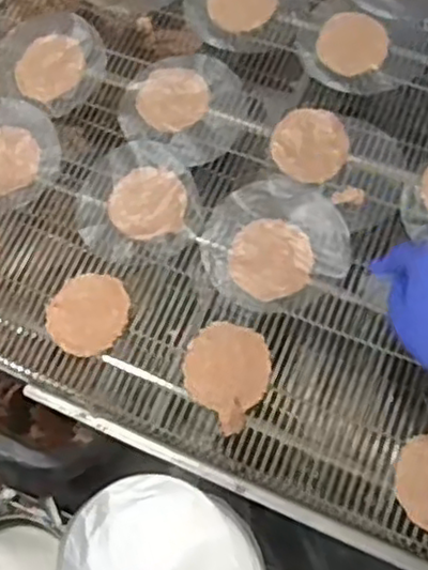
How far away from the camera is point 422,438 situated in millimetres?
588

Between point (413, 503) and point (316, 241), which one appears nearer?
point (413, 503)

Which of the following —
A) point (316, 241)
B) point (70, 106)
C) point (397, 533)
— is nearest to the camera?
point (397, 533)

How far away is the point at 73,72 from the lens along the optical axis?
0.722 m

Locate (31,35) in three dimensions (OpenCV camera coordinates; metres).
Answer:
(-0.190, -0.260, 0.737)

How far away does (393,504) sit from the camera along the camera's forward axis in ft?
1.900

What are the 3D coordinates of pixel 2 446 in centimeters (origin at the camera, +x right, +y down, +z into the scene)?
(-22.6, 17.3, 78.1)

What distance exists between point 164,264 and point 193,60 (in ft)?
0.726

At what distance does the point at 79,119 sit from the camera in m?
0.703

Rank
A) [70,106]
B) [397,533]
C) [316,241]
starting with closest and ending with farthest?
[397,533] < [316,241] < [70,106]

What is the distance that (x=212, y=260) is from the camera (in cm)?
64.4

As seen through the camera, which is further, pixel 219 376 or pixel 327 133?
pixel 327 133

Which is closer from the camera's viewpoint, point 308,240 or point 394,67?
point 308,240

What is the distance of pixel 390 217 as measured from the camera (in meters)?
0.659

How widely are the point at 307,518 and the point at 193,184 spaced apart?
0.299 metres

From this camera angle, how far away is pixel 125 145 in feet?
2.263

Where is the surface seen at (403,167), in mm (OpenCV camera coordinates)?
(171, -107, 675)

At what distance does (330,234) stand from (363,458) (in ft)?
0.605

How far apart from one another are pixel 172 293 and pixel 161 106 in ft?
0.633

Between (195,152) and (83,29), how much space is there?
0.631 ft

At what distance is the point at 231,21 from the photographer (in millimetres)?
734

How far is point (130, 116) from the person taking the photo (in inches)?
27.60

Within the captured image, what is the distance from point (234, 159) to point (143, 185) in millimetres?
89
